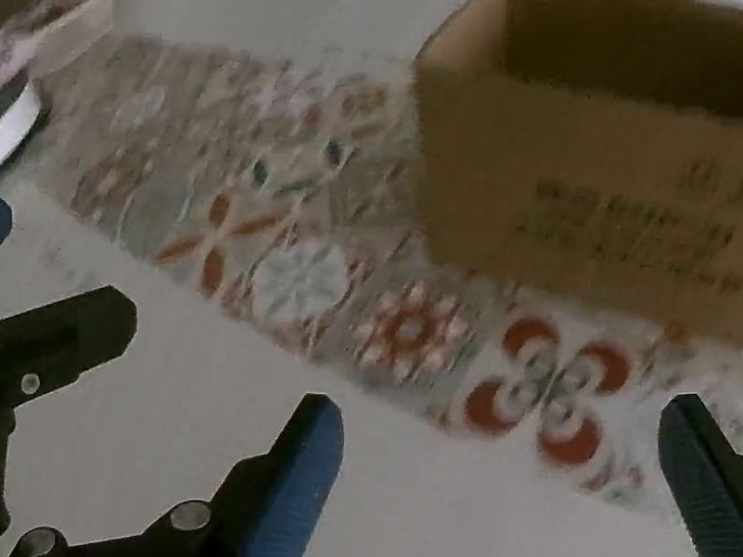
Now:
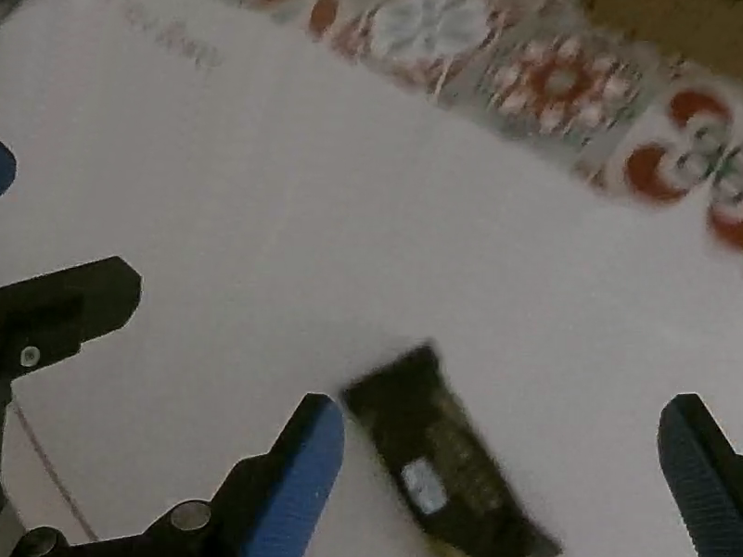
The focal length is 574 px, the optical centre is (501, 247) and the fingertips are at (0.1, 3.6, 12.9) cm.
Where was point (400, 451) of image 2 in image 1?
out of view
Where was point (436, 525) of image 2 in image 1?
out of view
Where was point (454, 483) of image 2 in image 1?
out of view
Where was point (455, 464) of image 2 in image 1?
out of view
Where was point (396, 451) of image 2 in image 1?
out of view
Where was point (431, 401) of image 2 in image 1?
out of view
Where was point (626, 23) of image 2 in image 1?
[464, 262]
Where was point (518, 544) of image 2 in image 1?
out of view
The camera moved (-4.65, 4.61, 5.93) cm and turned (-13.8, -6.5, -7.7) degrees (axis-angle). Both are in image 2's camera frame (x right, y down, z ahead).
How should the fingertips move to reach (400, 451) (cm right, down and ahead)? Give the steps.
In image 1: out of view, so can't triangulate
Depth: about 18.5 cm
Right of the camera: about -3.5 cm
Down from the camera: about 7.0 cm
From the fingertips = (right, down, depth) - fingertips = (-3.5, 7.0, 18.5) - (0.1, 3.6, 12.9) = (-3.6, 3.4, 5.6) cm
Between the fingers? no
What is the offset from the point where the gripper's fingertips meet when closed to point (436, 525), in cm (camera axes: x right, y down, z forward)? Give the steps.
In image 1: out of view, so can't triangulate
Depth: about 17.1 cm
Right of the camera: about -2.1 cm
Down from the camera: about 9.1 cm
From the fingertips = (right, down, depth) - fingertips = (-2.1, 9.1, 17.1) - (0.1, 3.6, 12.9) = (-2.2, 5.5, 4.2) cm
Between the fingers? no
